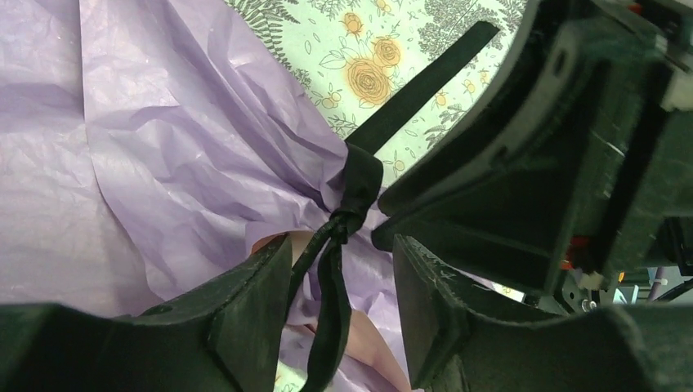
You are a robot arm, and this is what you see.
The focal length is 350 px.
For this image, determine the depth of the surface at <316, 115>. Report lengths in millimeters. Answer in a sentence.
The surface at <316, 115> appears at a camera distance of 199 millimeters.
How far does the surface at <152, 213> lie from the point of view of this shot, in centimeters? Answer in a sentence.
Along the camera's viewing axis, the surface at <152, 213> is 16.8 centimeters out.
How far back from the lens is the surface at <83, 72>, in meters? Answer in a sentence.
The distance from the camera to the surface at <83, 72> is 0.159 meters.
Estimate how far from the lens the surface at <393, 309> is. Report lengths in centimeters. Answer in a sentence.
From the viewpoint of this photo, the surface at <393, 309> is 21.5 centimeters away.
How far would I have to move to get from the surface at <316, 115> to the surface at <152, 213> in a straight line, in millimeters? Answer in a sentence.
The 3D distance between the surface at <316, 115> and the surface at <152, 213> comes to 99 millimeters.
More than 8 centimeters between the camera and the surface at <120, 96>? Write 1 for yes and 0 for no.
1
